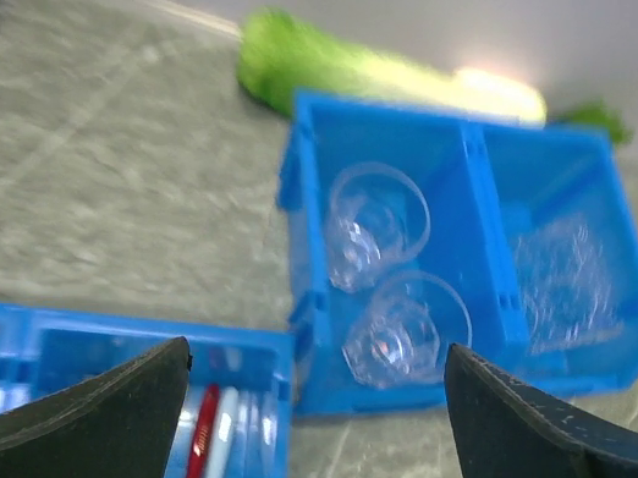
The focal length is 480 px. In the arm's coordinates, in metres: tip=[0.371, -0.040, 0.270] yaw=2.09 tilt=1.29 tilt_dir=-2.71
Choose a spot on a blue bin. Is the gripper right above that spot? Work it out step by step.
Blue bin: at (587, 287)
Spot straight below the gripper: (234, 437)
Gap right in the picture ≈ 0.250 m
Gap up in the picture ≈ 0.113 m
Picture right, in the arm's axes = (cos(yaw), sin(yaw)) = (cos(2.09), sin(2.09)) = (-0.496, 0.868)
Picture up, in the arm's axes = (-sin(yaw), cos(yaw)) = (-0.868, -0.496)
Move = gap right · picture right + gap up · picture up = 0.250 · (-0.496, 0.868) + 0.113 · (-0.868, -0.496) = (-0.222, 0.161) m
Target = tip + move = (0.371, -0.040) + (-0.222, 0.161) = (0.149, 0.121) m
Length of the move = √((-0.222)² + 0.161²) = 0.274 m
Lined up (within 0.02 m)? 0.274 ≥ 0.02, so no
